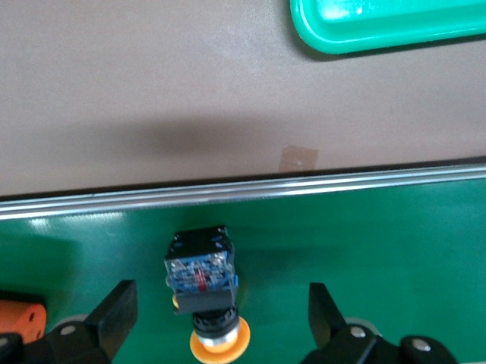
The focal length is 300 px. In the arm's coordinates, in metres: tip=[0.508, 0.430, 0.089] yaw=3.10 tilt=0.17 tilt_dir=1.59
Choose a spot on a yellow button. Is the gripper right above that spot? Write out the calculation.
Yellow button: at (203, 291)
Going straight down, the gripper lands at: (227, 263)
Error right in the picture ≈ -0.016 m
Error up in the picture ≈ -0.021 m
Picture right, in the arm's axes = (cos(yaw), sin(yaw)) = (cos(3.10), sin(3.10)) = (-0.999, 0.042)
Picture up, in the arm's axes = (-sin(yaw), cos(yaw)) = (-0.042, -0.999)
Move = error right * picture right + error up * picture up = -0.016 * (-0.999, 0.042) + (-0.021) * (-0.042, -0.999) = (0.017, 0.020) m
Goal = tip + move = (0.508, 0.430) + (0.017, 0.020) = (0.525, 0.450) m
Length of the move = sqrt(0.017^2 + 0.020^2) = 0.026 m
Lined up (within 0.02 m)? 0.026 >= 0.02, so no
